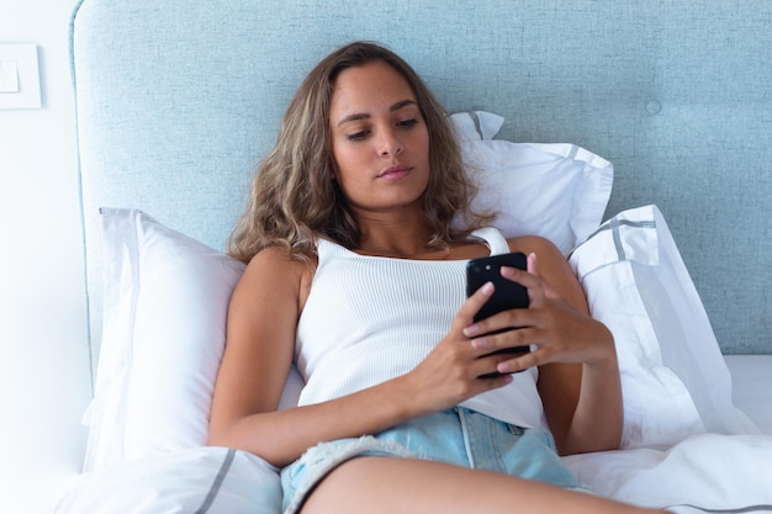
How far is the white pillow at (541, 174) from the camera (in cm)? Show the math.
Edge pixels: (450, 117), (613, 181)
Physical size ≈ 30.8 cm
Size in the image = √((613 - 450)² + (181 - 117)²) = 175 px
Focal length ≈ 980 px
Depth = focal length · physical size / size in the image = 980 · 30.8 / 175 = 172.5 cm
